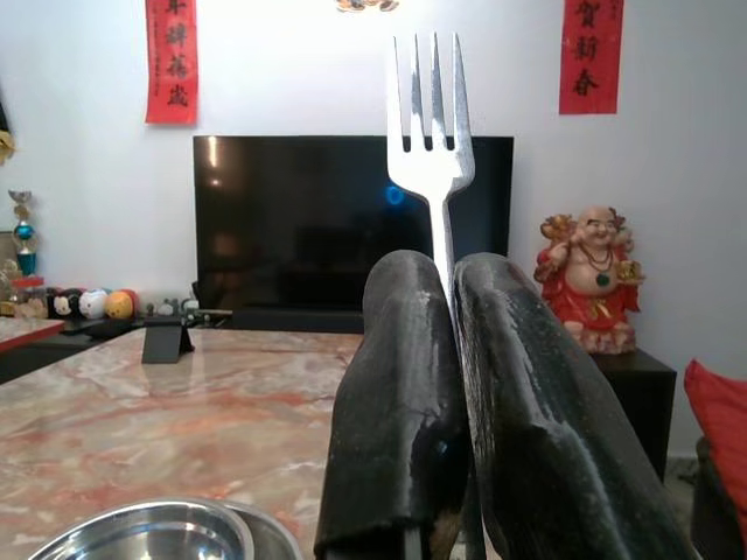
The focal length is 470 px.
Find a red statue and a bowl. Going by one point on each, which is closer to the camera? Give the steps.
Red statue: pixel (592, 278), depth ≈ 137.9 cm
Bowl: pixel (141, 534), depth ≈ 31.6 cm
Comparison: 31.6 < 137.9
Answer: bowl
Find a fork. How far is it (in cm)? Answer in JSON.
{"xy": [431, 170], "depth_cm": 12.1}
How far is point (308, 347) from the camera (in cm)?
88.5
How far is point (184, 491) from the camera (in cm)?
42.6
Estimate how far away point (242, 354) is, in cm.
83.8
